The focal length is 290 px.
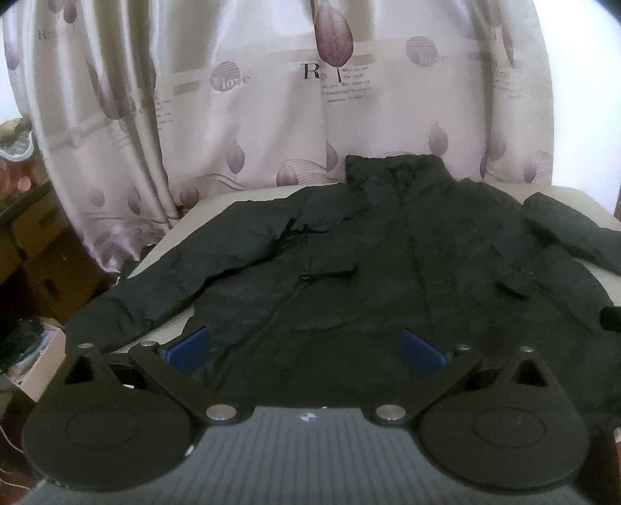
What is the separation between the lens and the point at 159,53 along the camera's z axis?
1.529ft

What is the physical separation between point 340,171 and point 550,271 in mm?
517

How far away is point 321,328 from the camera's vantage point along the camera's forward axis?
0.30 metres

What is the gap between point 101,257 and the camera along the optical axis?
0.85m

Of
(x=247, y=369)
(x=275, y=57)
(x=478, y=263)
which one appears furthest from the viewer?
(x=275, y=57)

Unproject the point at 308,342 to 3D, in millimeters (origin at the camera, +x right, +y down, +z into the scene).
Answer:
(1, 82, 289)

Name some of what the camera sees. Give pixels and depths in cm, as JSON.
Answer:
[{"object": "curtain", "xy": [248, 117], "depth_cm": 63.6}]

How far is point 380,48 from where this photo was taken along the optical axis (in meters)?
0.49

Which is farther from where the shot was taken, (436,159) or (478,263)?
(436,159)

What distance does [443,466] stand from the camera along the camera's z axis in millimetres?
41

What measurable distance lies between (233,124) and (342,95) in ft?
0.91

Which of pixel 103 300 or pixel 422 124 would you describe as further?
pixel 422 124

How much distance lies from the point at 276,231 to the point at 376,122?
38.1cm

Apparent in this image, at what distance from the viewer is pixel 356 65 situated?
1.642 ft

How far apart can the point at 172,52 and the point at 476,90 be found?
71.9 centimetres

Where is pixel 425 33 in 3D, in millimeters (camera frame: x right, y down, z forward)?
(265, -513, 462)

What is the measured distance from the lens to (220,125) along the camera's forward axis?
2.097 feet

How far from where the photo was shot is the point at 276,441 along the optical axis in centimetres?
5.2
